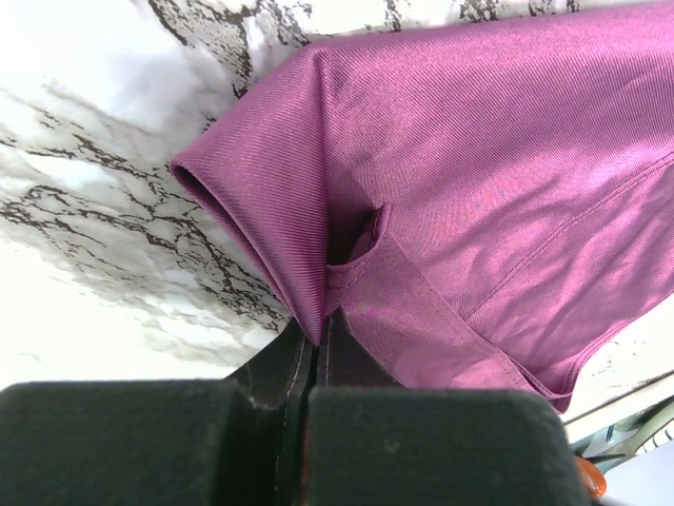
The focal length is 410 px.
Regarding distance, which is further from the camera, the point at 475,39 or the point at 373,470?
the point at 475,39

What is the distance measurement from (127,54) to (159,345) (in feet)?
0.30

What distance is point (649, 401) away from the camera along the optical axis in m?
0.43

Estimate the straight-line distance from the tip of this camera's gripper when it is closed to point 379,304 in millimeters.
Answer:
24

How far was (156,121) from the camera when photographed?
0.09 metres

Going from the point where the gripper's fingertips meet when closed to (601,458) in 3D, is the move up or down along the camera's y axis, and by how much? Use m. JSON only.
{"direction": "down", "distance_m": 0.217}

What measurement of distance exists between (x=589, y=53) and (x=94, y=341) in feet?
0.55

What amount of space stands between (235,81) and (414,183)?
2.39 inches

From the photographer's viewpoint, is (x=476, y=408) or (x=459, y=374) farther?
(x=459, y=374)

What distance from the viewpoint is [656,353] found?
36.3cm

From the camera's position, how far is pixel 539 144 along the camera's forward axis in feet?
0.45

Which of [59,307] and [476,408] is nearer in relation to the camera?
[476,408]

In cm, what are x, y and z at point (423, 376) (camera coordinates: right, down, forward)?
(4.2, 6.0, 20.7)

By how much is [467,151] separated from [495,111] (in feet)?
0.04

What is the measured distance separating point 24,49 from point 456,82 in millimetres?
95

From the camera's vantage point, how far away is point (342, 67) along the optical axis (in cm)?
9.5

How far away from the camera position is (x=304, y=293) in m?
0.11

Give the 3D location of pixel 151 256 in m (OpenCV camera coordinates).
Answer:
(-0.053, 0.000, 0.115)

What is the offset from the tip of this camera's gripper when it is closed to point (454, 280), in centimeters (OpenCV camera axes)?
(5.4, -0.9, 2.2)

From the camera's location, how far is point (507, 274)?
18.3 centimetres

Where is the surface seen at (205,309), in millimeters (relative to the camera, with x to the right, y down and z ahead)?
(-44, 17, 135)

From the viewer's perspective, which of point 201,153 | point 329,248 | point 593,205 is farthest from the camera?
point 593,205

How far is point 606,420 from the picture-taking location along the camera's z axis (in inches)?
16.41

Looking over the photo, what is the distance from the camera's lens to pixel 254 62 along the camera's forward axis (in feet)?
0.30

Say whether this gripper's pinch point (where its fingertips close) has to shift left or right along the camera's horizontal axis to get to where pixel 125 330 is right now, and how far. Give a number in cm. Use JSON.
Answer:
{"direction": "left", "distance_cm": 6.1}

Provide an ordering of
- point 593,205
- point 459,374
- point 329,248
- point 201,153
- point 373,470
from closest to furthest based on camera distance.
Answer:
point 373,470, point 201,153, point 329,248, point 593,205, point 459,374
